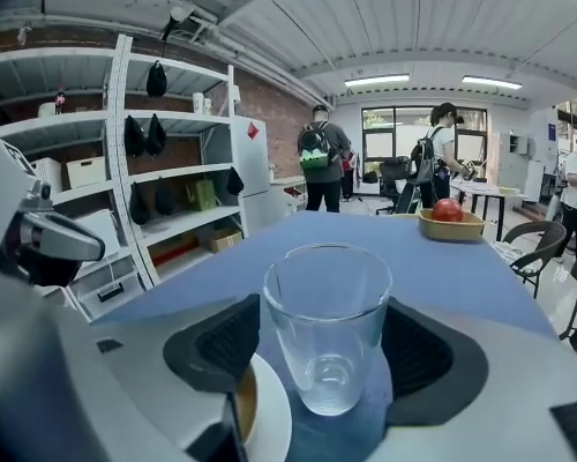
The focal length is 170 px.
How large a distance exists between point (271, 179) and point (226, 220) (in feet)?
3.873

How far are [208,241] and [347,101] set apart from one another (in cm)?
478.5

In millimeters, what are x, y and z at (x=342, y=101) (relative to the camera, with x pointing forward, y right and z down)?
(3868, 1393, -3593)

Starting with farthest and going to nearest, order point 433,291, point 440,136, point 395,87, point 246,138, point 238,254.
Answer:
point 395,87 → point 246,138 → point 440,136 → point 238,254 → point 433,291

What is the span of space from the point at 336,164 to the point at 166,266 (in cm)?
201.0

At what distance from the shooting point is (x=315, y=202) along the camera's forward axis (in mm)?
2158

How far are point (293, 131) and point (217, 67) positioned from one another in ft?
6.493

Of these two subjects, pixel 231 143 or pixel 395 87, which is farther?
pixel 395 87

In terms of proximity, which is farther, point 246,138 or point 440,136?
point 246,138

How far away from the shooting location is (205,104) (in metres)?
1.238

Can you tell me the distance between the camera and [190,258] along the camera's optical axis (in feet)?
5.540

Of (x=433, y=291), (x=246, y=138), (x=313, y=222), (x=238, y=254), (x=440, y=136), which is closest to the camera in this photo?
(x=433, y=291)

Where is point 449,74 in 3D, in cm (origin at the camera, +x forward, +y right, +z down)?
(175.9, 319.6, -318.0)

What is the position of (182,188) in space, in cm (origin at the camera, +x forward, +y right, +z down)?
(177.4, -117.4, -43.6)

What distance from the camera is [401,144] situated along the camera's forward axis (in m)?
3.728

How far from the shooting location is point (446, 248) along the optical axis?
11.35 inches

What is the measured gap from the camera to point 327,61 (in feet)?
7.340

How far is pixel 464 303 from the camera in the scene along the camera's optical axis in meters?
0.163

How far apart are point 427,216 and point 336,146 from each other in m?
1.562

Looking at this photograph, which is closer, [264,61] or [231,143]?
[231,143]

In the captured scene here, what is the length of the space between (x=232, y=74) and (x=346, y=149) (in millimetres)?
1427

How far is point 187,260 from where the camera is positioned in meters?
1.642

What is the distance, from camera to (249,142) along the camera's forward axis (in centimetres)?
171.2
